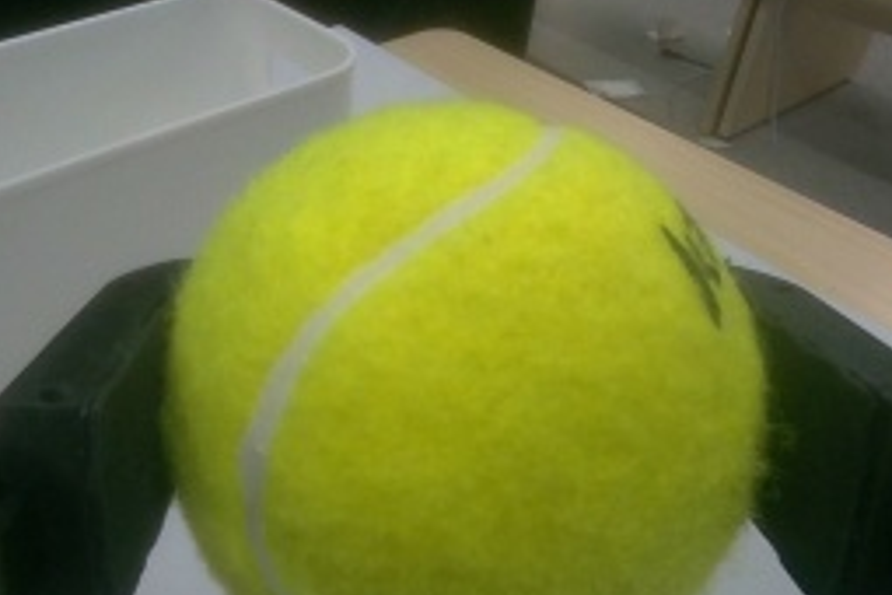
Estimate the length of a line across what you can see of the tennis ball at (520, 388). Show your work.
Actual size ≈ 6.2 cm
Endpoints: (169, 388), (764, 388)
Size in the image = 764 - 169 = 595 px
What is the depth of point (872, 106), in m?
1.89
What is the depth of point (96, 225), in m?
0.23
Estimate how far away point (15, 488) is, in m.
0.07
